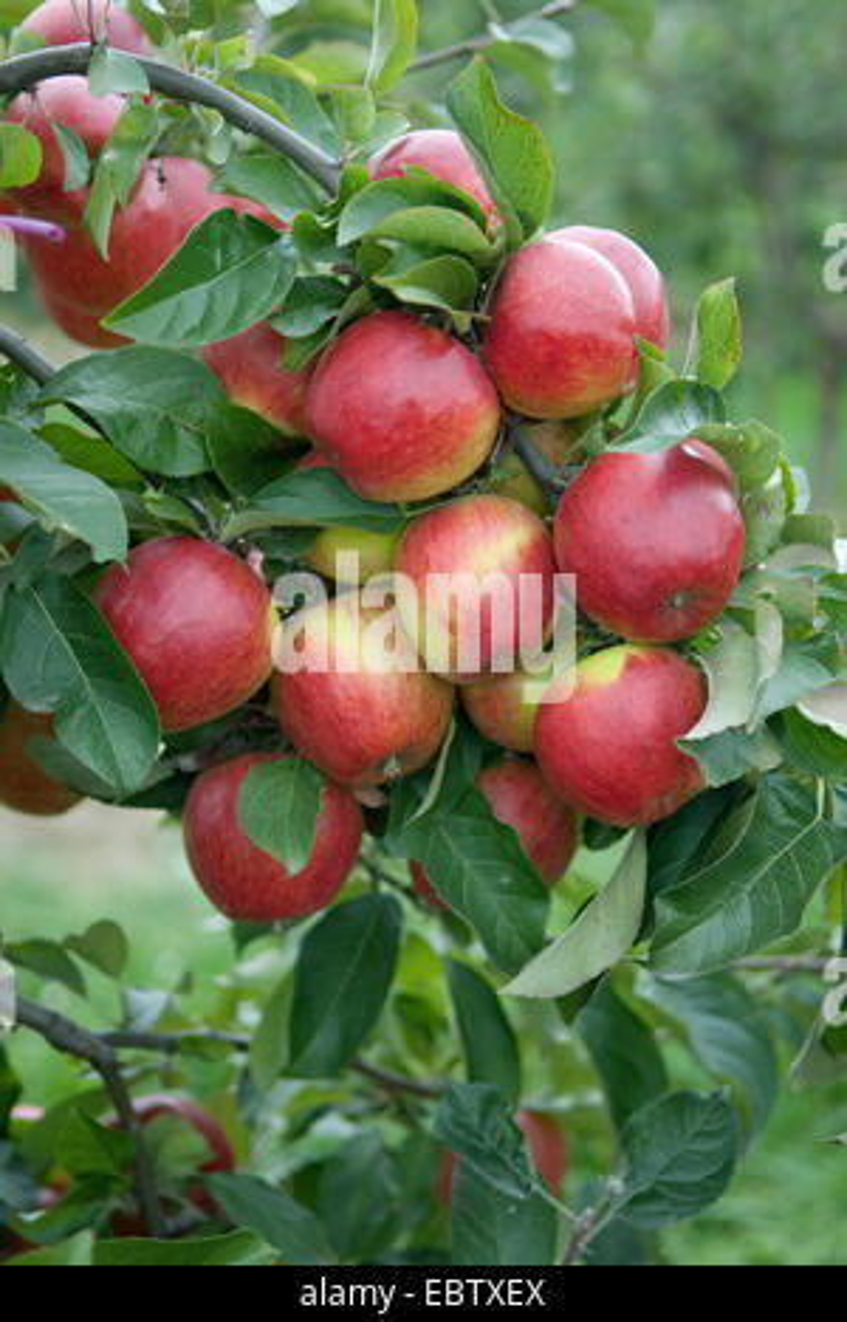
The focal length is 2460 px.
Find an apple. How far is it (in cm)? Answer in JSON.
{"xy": [653, 540], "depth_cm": 92.1}
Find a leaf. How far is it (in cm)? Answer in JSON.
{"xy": [210, 286], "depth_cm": 93.4}
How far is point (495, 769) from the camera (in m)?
1.043
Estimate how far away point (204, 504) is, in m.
0.995
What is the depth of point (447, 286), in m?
0.929
